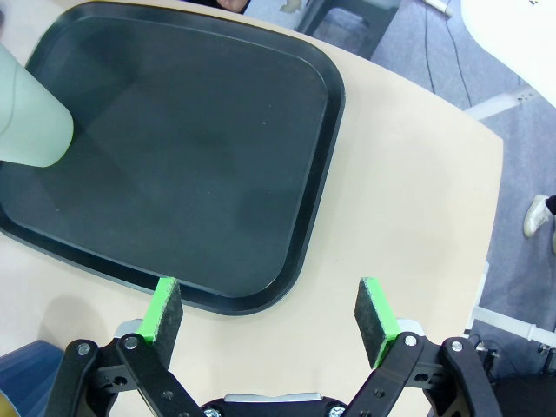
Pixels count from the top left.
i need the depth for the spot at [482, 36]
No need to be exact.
Roughly 33 centimetres.
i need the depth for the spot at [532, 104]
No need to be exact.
Roughly 141 centimetres.
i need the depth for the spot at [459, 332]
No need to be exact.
Roughly 32 centimetres.
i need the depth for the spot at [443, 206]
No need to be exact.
Roughly 31 centimetres.
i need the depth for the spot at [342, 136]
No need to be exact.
Roughly 30 centimetres.
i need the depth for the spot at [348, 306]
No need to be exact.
Roughly 29 centimetres.
